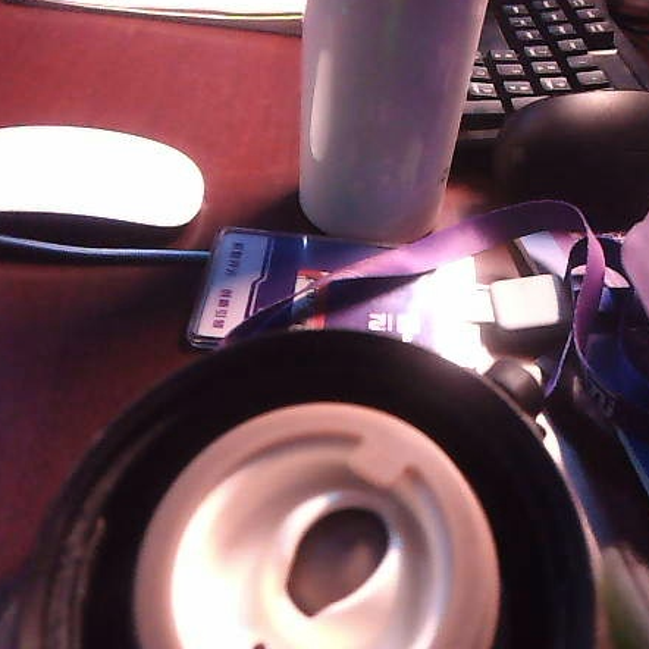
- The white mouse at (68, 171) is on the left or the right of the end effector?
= left
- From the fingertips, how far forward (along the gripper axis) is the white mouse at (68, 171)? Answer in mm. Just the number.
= 195
